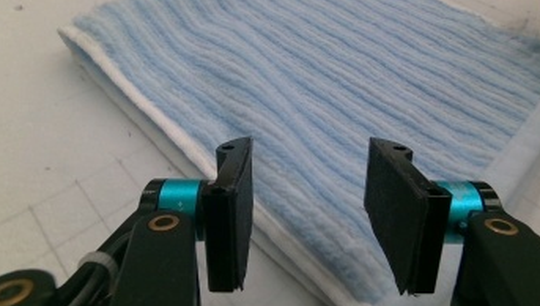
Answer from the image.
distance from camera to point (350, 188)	6 in
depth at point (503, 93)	9 in
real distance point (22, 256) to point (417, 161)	7 in
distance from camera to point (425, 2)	12 in
